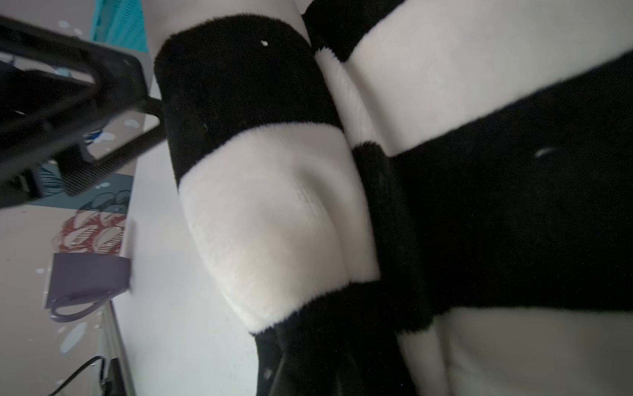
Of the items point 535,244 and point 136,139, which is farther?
point 136,139

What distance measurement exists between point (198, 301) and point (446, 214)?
253 millimetres

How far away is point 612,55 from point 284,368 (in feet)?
0.39

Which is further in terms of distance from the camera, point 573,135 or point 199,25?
point 199,25

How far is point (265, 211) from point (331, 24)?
4.62 inches

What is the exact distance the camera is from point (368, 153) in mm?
111

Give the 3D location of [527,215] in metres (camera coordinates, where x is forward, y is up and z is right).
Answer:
(0.077, -0.005, 0.064)

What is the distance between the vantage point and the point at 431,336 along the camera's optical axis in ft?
0.29

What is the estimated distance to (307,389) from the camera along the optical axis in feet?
0.22

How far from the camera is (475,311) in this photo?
8.3cm

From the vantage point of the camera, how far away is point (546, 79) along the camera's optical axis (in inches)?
2.99

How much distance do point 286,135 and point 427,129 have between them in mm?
57

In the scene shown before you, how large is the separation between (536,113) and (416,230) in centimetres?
5.1

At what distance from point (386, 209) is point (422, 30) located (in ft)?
0.24

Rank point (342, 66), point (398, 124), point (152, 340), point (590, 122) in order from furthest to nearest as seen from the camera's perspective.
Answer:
point (152, 340) > point (342, 66) > point (398, 124) > point (590, 122)

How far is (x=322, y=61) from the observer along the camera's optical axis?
0.435 feet

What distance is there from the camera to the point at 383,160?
0.355 ft

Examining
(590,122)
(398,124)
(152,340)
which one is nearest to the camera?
(590,122)

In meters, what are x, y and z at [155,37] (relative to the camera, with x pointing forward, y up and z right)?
(0.129, 0.077, -0.083)

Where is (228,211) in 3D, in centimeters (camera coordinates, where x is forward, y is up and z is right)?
(9.7, -0.5, -3.4)

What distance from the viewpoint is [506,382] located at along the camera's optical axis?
7.2 cm

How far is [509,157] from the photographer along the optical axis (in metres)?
0.08

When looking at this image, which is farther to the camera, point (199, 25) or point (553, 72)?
point (199, 25)
